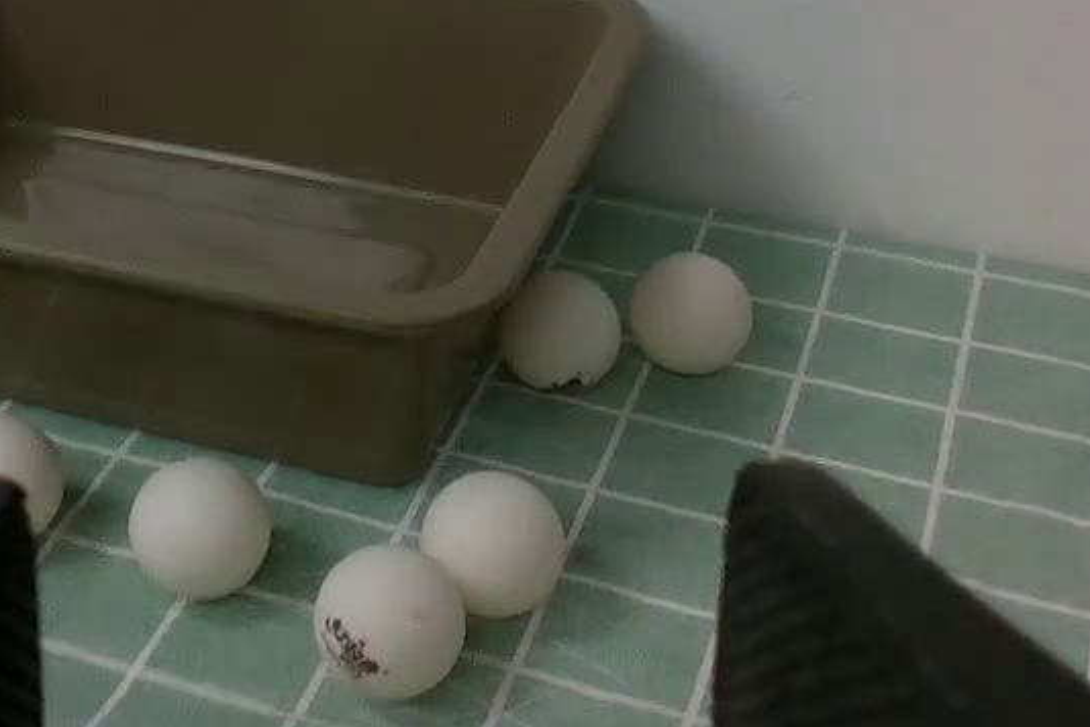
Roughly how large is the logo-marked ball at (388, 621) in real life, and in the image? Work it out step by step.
Physical span ~ 4.0 cm
Edges: (337, 563), (440, 679)
Apparent span = sqrt((440 - 337)**2 + (679 - 563)**2) = 155 px
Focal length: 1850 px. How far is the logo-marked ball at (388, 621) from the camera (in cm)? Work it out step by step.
Distance from the camera = focal length * physical span / apparent span = 1850 * 4.0 / 155 = 47.7 cm
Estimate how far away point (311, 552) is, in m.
0.554
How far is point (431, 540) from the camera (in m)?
0.518
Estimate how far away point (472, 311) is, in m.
0.510
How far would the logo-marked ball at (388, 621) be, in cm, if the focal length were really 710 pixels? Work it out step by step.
Distance from the camera = focal length * physical span / apparent span = 710 * 4.0 / 155 = 18.3 cm
